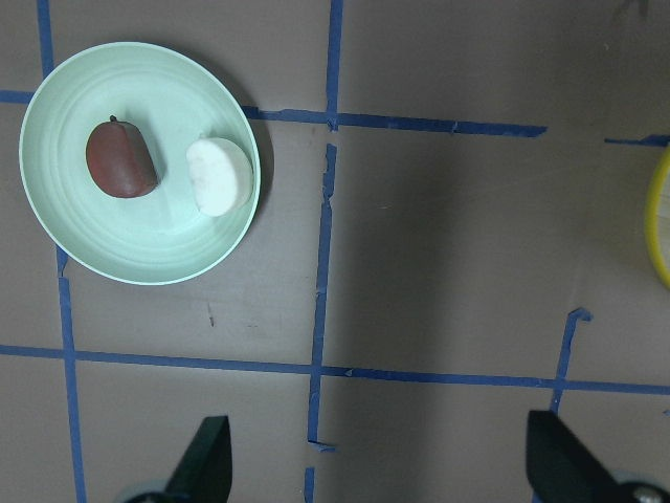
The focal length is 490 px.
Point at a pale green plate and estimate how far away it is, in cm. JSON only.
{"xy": [150, 240], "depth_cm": 44.2}
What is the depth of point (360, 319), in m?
0.47
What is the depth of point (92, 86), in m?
0.41
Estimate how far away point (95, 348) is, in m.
0.47
